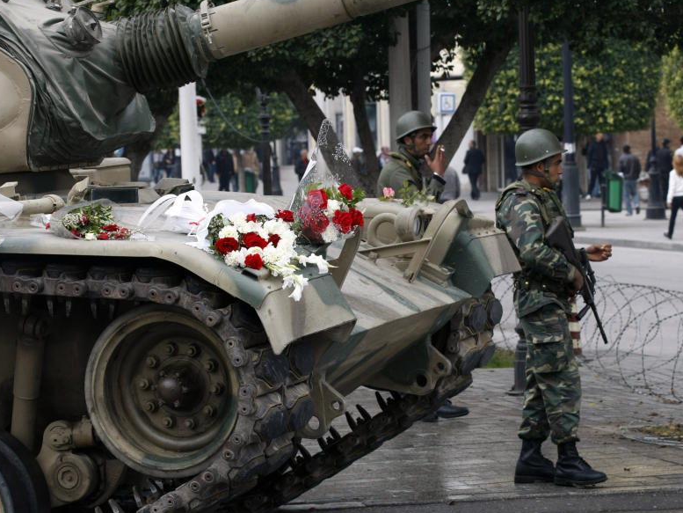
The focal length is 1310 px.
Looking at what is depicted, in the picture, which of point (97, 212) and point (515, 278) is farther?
point (515, 278)

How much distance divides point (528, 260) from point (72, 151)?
9.16 ft

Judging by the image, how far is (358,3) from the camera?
7.22 meters

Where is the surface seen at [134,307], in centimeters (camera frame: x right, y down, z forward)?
(-99, 24, 623)

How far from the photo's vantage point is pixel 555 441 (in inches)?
310

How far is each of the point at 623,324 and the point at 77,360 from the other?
916 cm

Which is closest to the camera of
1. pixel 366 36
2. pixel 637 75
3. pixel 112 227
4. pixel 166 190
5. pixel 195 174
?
pixel 112 227

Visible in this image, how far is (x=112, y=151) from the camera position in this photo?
843cm

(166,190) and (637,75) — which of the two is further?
(637,75)

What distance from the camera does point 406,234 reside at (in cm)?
782

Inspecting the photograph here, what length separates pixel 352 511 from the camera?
298 inches

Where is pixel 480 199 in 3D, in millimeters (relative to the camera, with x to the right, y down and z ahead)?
(4339, -1785, 41008)

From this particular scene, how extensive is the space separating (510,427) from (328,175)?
3.91 metres

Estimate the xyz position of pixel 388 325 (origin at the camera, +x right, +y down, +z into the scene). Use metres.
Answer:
(0.24, 0.35, 6.79)

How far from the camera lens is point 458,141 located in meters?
15.0

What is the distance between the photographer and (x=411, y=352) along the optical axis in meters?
7.74

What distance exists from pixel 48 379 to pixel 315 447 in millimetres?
2611

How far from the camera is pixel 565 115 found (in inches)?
1005

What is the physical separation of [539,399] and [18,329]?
3.19 meters

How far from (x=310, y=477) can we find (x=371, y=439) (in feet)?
1.50

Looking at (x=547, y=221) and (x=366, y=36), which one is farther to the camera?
(x=366, y=36)

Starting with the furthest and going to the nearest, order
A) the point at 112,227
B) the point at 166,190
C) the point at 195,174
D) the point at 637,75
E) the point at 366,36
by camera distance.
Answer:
the point at 637,75 → the point at 195,174 → the point at 366,36 → the point at 166,190 → the point at 112,227

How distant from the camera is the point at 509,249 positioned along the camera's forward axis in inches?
318
